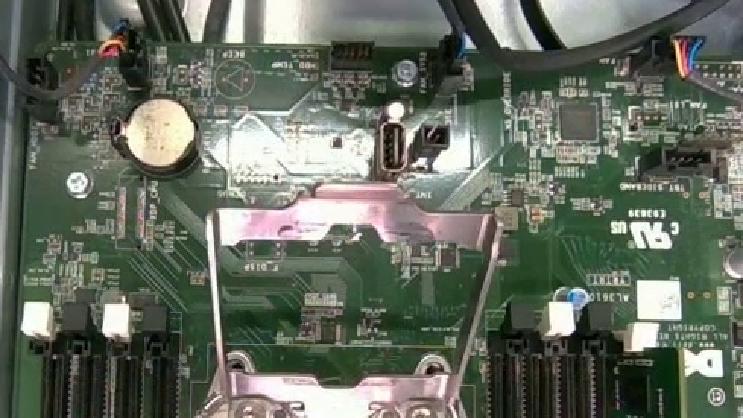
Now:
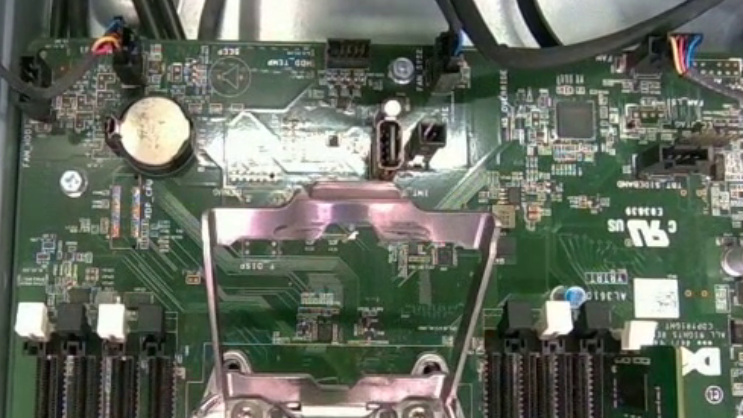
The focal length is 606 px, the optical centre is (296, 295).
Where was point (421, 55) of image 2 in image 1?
[425, 57]
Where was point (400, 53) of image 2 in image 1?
[404, 56]
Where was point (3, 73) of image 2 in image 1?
[11, 76]
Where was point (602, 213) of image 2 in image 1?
[605, 215]
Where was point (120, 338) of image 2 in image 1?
[125, 338]
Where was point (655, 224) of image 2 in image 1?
[658, 226]
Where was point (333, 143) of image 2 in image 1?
[337, 145]
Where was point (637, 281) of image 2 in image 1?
[639, 283]
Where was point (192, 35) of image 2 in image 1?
[197, 38]
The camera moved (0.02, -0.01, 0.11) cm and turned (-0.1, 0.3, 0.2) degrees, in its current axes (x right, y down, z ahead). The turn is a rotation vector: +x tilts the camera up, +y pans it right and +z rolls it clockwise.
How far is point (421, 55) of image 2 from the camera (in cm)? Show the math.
Match in image 1: (425, 57)
Lens distortion: small
Corrected for the turn = (425, 57) rotated by (0.1, -0.3, -0.2) degrees = (421, 56)
Parallax in y = 56 - 55 = 1 px, too small to triangulate
Estimated depth ~ 17.8 cm
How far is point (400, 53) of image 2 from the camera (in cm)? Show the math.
Match in image 1: (404, 56)
Lens distortion: small
Corrected for the turn = (404, 56) rotated by (0.1, -0.3, -0.2) degrees = (400, 55)
Parallax in y = 55 - 53 = 2 px, too small to triangulate
Estimated depth ~ 17.8 cm
